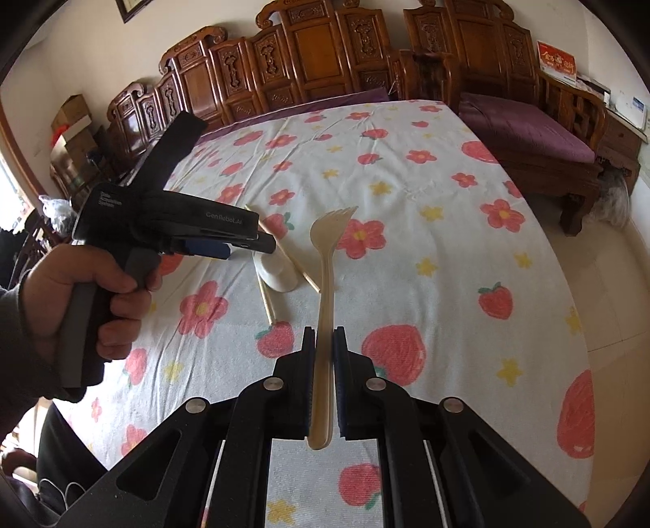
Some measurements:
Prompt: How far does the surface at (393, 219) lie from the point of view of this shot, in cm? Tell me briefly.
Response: Roughly 25.4 centimeters.

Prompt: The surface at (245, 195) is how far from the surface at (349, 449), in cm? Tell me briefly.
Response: Best guess: 34.7 centimeters.

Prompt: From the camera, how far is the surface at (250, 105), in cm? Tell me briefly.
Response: Somewhere near 107.0 centimeters.

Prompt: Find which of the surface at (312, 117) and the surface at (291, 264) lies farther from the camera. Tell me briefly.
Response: Farther: the surface at (312, 117)

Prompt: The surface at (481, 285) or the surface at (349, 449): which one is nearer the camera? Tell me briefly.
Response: The surface at (349, 449) is the nearer one.

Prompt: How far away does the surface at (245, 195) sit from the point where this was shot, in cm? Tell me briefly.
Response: The surface at (245, 195) sits about 35.3 centimeters away.

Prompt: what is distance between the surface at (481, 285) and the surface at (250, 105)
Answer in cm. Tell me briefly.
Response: 136.8 centimeters or so.

